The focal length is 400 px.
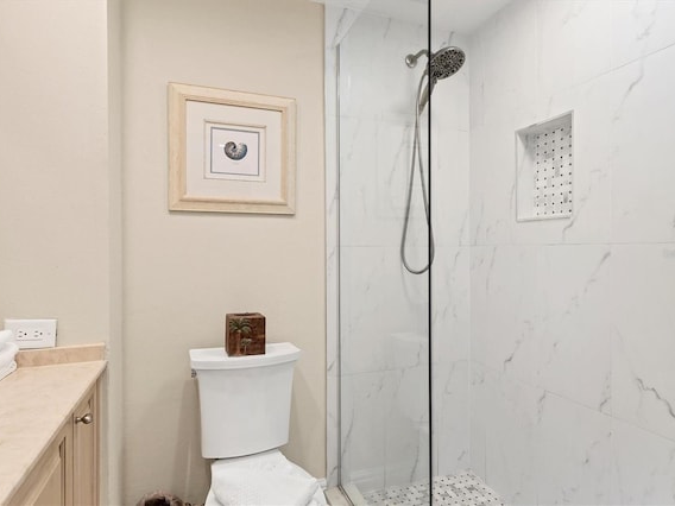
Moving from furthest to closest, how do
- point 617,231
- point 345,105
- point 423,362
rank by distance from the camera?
point 345,105 → point 617,231 → point 423,362

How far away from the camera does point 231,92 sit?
1820 millimetres

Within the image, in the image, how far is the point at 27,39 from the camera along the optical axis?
4.19 feet

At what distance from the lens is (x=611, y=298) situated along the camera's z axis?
5.06 ft

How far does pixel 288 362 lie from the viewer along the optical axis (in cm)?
167

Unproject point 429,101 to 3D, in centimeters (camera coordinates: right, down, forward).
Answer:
(28, -46, 123)

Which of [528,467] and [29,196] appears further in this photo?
[528,467]

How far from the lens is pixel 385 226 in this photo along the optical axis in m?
1.49

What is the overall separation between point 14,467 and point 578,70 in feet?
7.04

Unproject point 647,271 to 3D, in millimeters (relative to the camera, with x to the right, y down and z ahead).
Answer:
(1060, 63, 1415)

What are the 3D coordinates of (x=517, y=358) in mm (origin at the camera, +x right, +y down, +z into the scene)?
(869, 509, 1975)

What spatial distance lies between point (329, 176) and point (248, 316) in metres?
0.79

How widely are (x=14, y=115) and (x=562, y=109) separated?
81.5 inches

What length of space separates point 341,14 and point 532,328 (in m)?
1.76

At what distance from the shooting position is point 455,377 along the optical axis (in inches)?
89.5

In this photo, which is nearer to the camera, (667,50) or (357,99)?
(667,50)

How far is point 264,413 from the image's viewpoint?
1.62m

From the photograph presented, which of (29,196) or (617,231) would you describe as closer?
(29,196)

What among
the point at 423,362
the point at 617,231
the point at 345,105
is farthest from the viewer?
the point at 345,105

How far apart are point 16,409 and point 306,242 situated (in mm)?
1271

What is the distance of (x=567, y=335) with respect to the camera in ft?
5.66

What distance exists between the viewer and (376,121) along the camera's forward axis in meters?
1.58

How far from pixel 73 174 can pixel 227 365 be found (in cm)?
87
